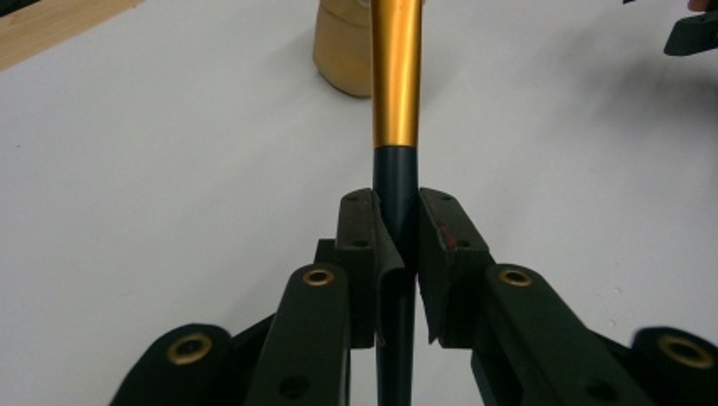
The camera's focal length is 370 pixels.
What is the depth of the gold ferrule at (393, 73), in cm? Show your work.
Actual size ≈ 1.1 cm
Edges: (373, 73), (419, 73)
Size in the image = 419 - 373 = 46 px
Distance from the camera = focal length · actual size / size in the image = 370 · 1.1 / 46 = 8.8 cm
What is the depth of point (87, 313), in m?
0.195
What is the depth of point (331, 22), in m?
0.249
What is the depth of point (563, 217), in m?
0.249
